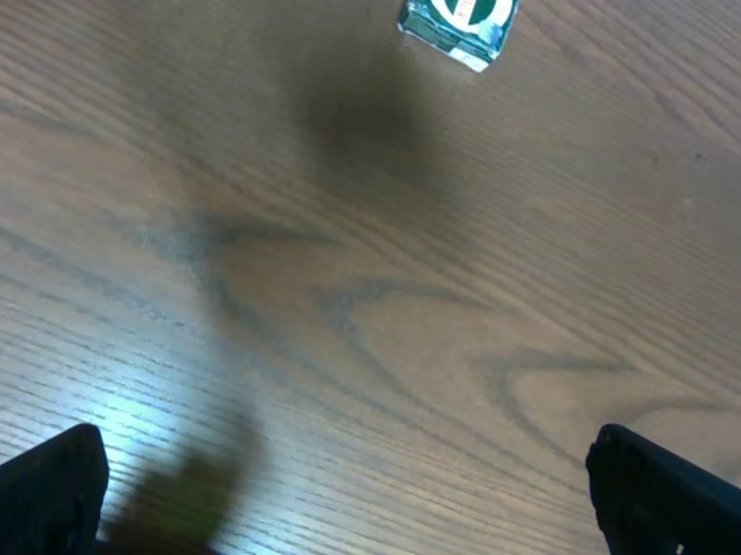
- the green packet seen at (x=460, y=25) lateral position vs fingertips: Right 0.069 m.
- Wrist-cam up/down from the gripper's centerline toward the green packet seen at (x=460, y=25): Up.
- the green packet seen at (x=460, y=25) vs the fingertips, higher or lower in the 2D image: Higher.
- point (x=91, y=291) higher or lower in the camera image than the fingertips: Higher.
